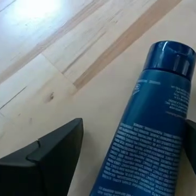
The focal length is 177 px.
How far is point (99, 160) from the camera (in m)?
0.103
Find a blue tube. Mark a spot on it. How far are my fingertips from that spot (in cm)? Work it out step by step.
Where the fingertips would meet: at (132, 130), depth ≈ 11.0 cm
Blue tube: at (150, 130), depth ≈ 8.7 cm
Forward = object depth - fingertip depth = 8.7 - 11.0 = -2.3 cm
Right of the fingertips ≈ 0.7 cm
Down from the fingertips ≈ -0.4 cm
Total distance = √(forward² + right² + down²) = √((-2.3)² + 0.7² + (-0.4)²) = 2.4 cm
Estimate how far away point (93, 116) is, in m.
0.112
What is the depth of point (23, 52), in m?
0.129
